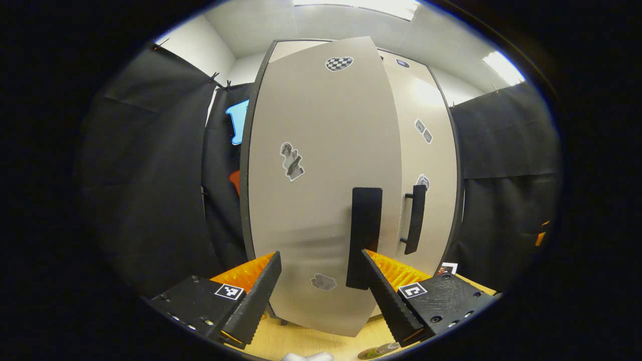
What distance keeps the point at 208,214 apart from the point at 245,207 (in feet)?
2.356

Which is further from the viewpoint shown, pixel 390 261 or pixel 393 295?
pixel 390 261

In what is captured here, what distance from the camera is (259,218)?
0.837ft

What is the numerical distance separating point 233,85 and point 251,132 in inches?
33.08

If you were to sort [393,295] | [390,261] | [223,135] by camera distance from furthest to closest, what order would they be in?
[223,135] → [390,261] → [393,295]

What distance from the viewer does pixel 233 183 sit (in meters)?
0.795

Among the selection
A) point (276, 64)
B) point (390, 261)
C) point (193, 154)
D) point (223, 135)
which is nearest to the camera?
point (390, 261)

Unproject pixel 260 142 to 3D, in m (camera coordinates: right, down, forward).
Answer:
(-0.109, -0.078, 0.251)

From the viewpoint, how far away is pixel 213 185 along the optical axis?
29.13 inches

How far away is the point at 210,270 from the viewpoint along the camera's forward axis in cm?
63.0

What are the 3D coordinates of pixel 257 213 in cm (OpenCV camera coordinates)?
(-11.5, 5.8, 25.7)

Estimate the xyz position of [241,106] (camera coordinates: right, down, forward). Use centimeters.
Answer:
(-47.2, -49.4, 73.0)

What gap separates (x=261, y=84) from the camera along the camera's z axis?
0.857ft

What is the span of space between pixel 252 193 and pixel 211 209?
726mm

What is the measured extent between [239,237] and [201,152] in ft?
1.964

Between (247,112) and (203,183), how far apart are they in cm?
68.5

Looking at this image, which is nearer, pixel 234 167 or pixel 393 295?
pixel 393 295

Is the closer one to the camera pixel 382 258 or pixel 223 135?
pixel 382 258

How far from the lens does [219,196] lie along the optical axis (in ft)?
2.513

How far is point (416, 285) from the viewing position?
69 millimetres

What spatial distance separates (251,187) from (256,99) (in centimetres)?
20.1

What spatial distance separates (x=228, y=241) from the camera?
81.1 cm

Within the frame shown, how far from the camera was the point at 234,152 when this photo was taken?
776 mm
